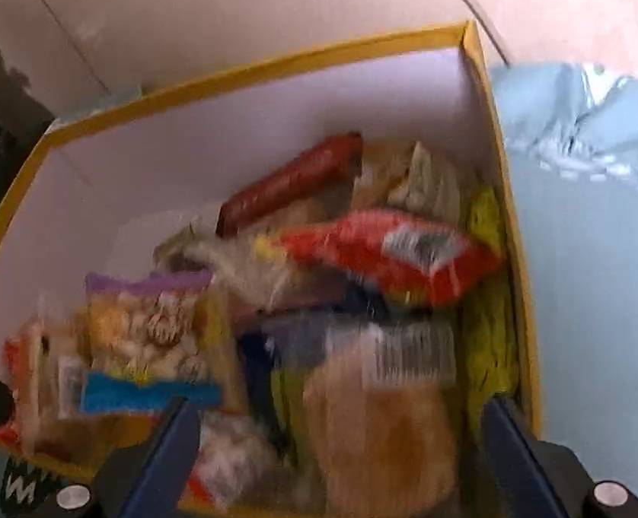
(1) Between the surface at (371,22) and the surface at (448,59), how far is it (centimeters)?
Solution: 12.0 centimeters
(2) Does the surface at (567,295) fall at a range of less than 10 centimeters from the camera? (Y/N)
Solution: N
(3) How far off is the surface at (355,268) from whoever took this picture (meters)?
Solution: 0.185 meters
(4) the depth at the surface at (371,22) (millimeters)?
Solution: 319 millimeters
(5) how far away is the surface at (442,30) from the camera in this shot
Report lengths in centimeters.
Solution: 21.4 centimeters
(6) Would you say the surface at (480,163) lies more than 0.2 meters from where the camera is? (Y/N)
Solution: Y
